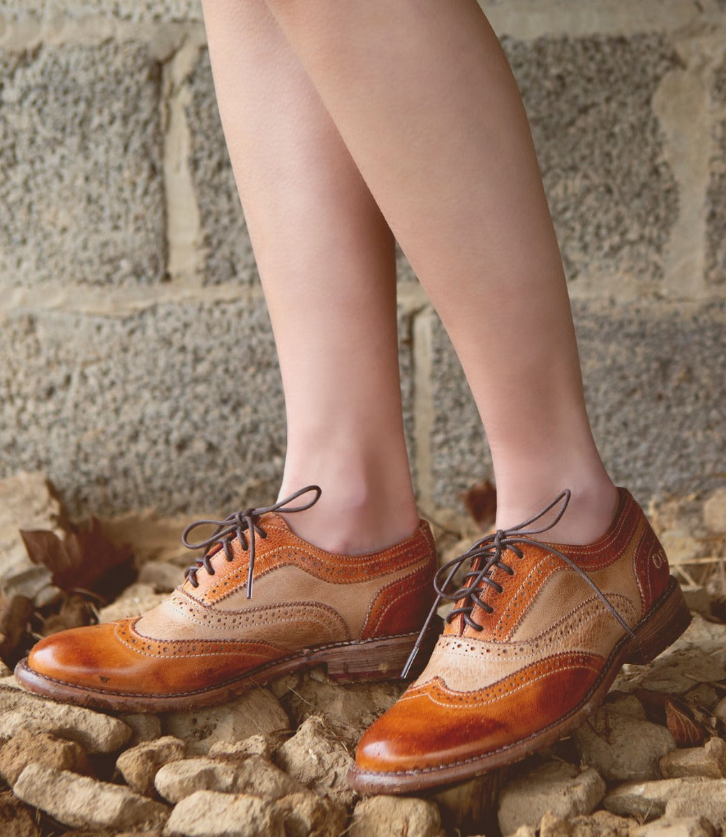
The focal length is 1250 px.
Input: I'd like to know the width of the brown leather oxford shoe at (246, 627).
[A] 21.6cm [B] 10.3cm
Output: B
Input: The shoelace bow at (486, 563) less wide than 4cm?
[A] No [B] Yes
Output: A
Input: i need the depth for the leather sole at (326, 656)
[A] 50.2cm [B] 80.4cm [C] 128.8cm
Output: B
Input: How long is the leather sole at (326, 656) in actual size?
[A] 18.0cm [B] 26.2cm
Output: B
